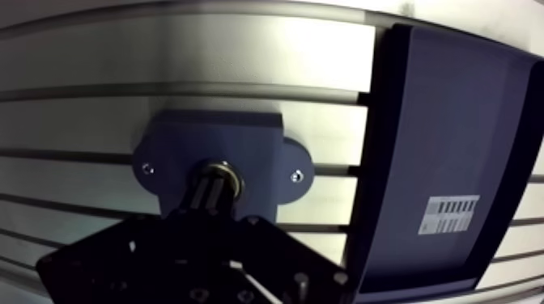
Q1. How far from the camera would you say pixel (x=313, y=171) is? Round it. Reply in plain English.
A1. Close to 21cm.

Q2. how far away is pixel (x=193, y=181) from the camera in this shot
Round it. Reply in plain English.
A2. Its depth is about 17cm.

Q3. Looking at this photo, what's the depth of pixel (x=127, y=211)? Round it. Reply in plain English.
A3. Roughly 22cm.

